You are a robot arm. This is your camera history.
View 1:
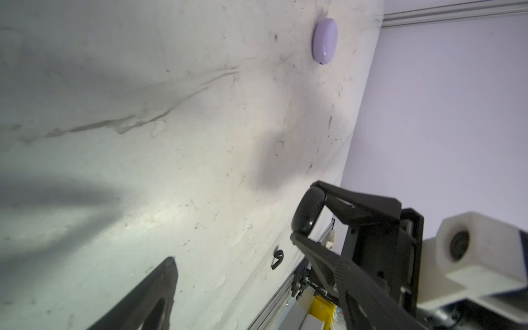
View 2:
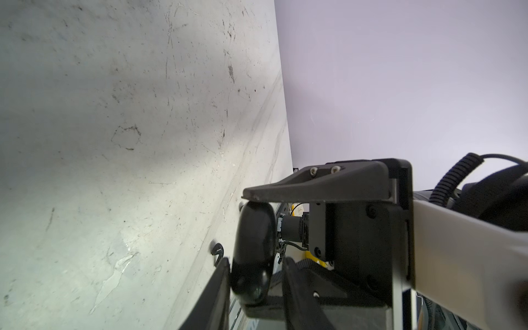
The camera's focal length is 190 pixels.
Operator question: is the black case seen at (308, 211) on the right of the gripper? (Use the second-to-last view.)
Yes.
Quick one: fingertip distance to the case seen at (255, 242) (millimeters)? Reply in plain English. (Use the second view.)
The case seen at (255, 242) lies roughly 16 mm from the fingertips.
